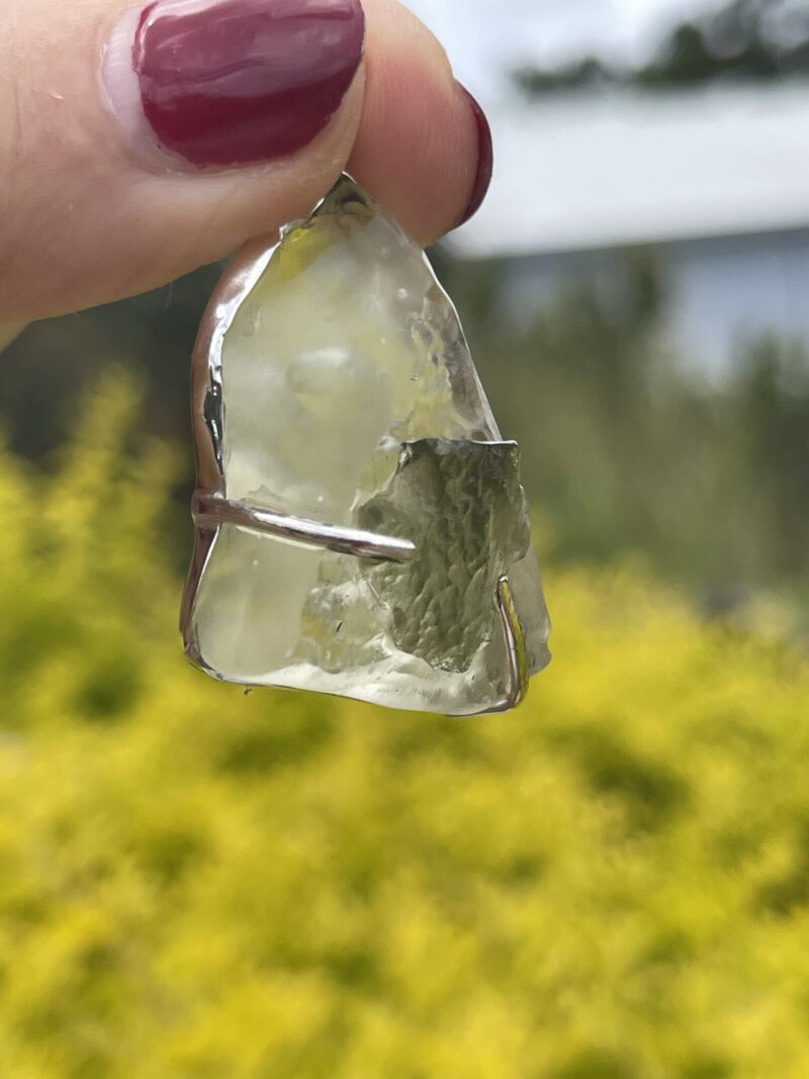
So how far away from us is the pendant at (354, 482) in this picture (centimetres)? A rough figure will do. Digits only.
11
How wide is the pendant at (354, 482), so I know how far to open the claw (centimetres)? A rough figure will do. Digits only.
2
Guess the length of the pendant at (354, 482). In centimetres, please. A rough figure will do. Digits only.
4
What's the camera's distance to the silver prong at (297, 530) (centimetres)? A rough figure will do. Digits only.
10
